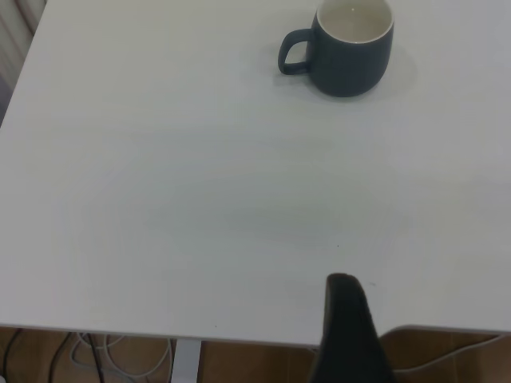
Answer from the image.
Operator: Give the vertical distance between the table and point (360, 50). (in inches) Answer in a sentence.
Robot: Measured up from the table, point (360, 50) is at 3.1 inches.
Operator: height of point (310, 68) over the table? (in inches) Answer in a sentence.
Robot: Point (310, 68) is 1.0 inches above the table.
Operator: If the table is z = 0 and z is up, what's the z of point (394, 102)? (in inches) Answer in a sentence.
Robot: Relative to the table, the height of point (394, 102) is 0.0 inches.
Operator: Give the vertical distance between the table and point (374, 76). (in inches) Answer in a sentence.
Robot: Relative to the table, the height of point (374, 76) is 1.2 inches.
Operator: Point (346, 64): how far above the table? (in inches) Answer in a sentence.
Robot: Point (346, 64) is 2.3 inches above the table.
